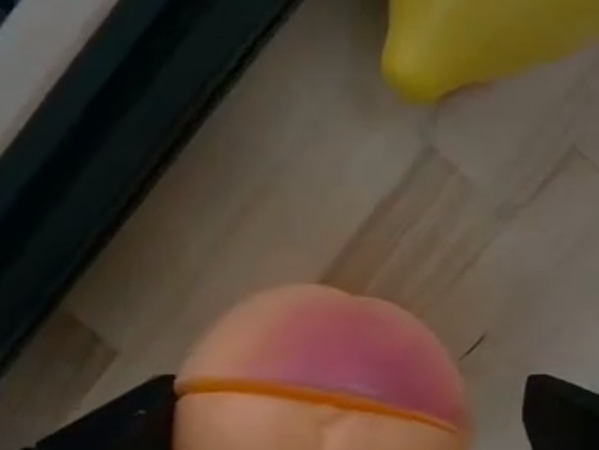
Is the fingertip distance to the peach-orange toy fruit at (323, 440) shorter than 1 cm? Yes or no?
No.
